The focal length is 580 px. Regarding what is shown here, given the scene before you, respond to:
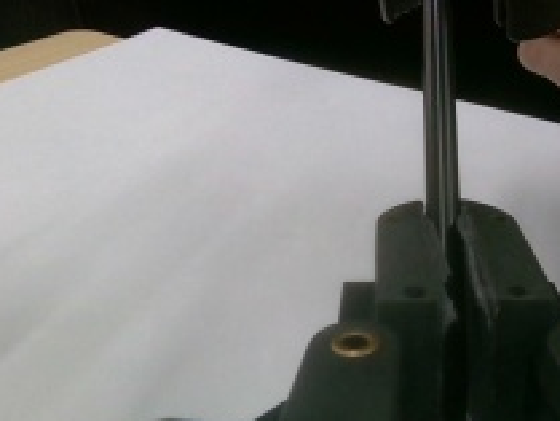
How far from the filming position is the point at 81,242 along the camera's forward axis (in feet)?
1.06

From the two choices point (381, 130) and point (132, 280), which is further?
point (381, 130)

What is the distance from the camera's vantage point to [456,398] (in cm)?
8.0

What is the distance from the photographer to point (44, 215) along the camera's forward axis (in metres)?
0.34

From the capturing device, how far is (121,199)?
1.174ft

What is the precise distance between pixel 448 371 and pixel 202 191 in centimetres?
29.9

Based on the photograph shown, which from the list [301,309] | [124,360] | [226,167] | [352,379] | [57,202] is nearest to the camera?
[352,379]

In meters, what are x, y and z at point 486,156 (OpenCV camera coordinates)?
(0.155, -0.041, 0.420)

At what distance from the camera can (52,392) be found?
242mm

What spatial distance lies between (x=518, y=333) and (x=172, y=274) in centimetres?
24.6

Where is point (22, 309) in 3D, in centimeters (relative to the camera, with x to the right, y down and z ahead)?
(-11.1, 4.4, 28.0)

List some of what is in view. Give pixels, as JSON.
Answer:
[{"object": "rod", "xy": [435, 68]}]

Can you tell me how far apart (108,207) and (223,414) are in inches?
6.31

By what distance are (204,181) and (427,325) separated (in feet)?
1.03

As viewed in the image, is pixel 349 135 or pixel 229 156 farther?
pixel 349 135

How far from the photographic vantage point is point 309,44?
42.42 inches

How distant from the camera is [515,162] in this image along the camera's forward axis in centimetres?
41.4

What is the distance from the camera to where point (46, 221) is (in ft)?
1.11
